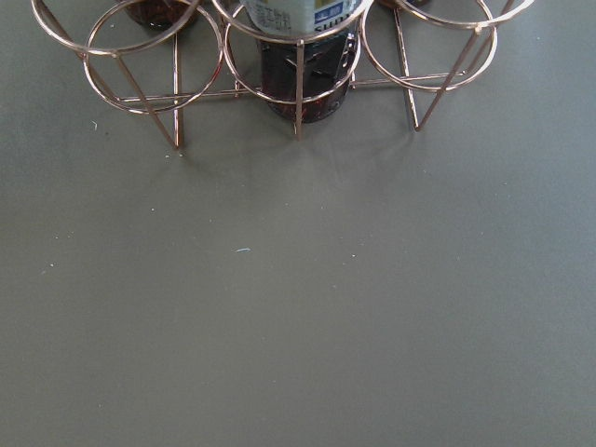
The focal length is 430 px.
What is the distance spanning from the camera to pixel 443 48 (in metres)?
0.344

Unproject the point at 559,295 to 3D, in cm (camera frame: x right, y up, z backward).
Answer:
(17.9, -4.8, -29.7)

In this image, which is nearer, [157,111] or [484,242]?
[157,111]

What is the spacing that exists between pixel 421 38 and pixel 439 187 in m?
0.126

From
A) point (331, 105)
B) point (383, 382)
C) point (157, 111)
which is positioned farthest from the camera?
point (331, 105)

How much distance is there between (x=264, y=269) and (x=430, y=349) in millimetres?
124

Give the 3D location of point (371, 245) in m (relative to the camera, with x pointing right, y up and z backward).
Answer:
(0.051, -0.014, -0.305)

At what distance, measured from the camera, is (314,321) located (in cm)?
29.3

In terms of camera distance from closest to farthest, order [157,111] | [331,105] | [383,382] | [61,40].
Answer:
[61,40] → [157,111] → [383,382] → [331,105]

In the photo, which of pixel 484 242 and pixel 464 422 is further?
pixel 484 242

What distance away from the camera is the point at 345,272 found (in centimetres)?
30.1

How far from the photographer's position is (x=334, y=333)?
0.955 ft

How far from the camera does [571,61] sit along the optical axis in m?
0.341

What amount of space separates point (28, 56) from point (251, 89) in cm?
20.1

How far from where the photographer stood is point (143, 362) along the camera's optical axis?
0.286 meters

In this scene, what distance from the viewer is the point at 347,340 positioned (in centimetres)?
29.0

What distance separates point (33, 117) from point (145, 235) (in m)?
0.130

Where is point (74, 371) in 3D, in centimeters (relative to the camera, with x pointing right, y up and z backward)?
(-14.8, -9.6, -28.4)

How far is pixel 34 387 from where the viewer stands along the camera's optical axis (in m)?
0.282

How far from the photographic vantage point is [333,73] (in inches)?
10.33

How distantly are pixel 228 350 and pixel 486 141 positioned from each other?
0.241 meters

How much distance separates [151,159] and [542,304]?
0.295 metres

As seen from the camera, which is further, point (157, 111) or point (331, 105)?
point (331, 105)
